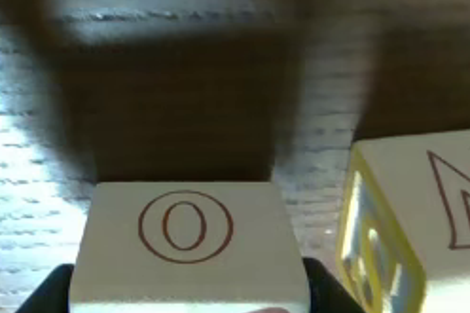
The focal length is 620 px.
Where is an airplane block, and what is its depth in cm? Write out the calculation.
Position in the image: (190, 291)
Edge pixels: (71, 307), (307, 307)
Size in pixels = 307 - 71 = 236 px
True size ≈ 3.0 cm
Depth = focal length × true size / size in pixels = 620 × 3.0 / 236 = 7.9 cm
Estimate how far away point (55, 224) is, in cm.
11.0
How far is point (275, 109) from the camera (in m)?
0.10
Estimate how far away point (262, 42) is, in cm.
9.4
